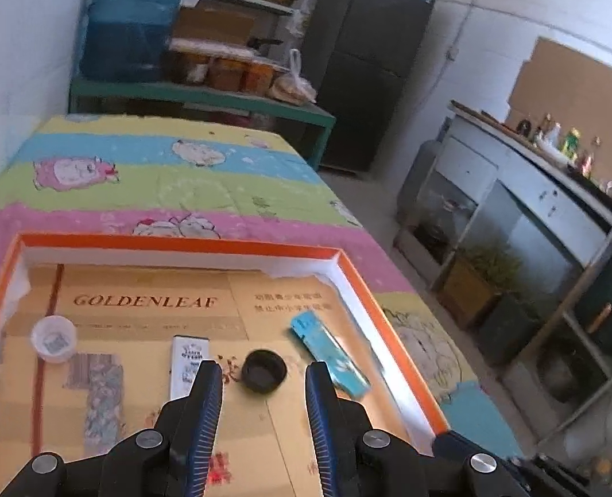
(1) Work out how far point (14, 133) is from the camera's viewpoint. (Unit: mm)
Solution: 369
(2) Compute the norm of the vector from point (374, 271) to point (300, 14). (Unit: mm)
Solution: 1960
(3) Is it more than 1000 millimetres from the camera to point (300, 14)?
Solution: yes
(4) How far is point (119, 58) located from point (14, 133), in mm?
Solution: 549
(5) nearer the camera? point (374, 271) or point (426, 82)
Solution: point (374, 271)
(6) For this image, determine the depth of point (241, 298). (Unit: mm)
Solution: 293
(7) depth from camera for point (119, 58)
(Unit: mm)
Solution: 779
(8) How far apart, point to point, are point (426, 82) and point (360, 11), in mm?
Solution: 681
